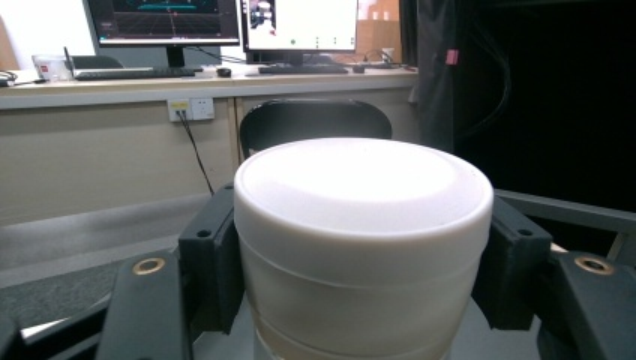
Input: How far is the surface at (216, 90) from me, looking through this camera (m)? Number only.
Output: 1.342
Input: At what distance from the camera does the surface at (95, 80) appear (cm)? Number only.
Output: 125.4
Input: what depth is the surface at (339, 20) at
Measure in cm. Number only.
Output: 168.0
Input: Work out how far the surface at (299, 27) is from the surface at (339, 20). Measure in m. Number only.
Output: 0.219
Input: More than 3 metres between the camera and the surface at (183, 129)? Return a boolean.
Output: False
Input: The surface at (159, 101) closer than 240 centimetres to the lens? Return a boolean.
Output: True
